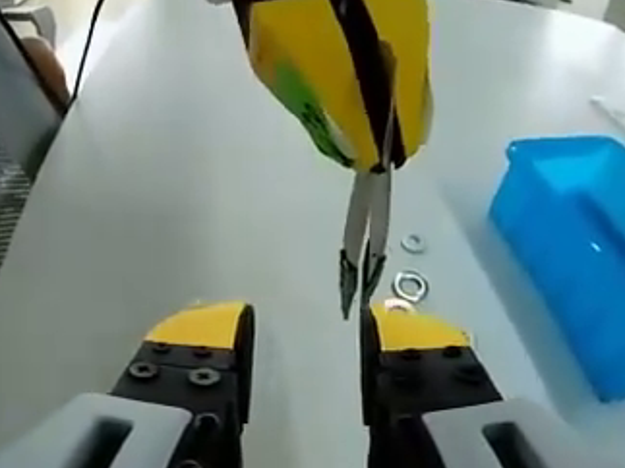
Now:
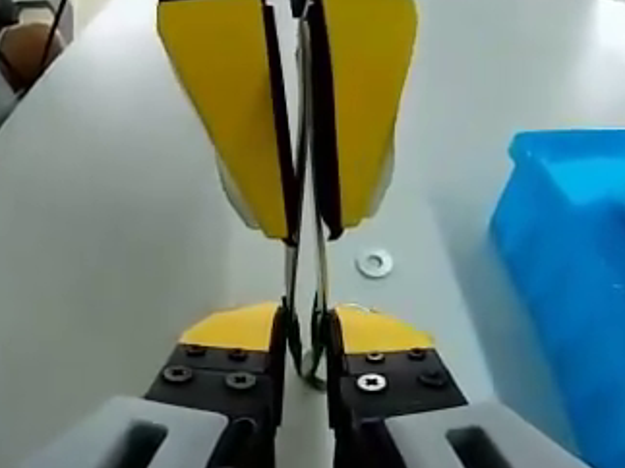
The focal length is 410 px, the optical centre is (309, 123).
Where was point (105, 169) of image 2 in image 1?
[172, 179]
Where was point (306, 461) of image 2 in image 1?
hidden
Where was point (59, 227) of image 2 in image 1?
[143, 232]
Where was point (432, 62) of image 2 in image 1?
hidden
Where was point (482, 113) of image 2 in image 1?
[470, 124]
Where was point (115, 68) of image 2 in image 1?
[148, 87]
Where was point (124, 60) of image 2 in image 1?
[155, 80]
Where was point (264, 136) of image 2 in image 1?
moved
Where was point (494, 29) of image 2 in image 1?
[470, 50]
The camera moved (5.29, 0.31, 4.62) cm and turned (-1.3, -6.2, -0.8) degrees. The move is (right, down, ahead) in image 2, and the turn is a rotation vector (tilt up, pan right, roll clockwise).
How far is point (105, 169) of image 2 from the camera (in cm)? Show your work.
Same point in image 1: (172, 179)
Lens distortion: too large to triangulate
Estimated depth ≈ 20.2 cm
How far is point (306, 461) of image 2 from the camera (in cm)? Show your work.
Same point in image 1: hidden, so can't triangulate
Estimated depth ≈ 9.8 cm
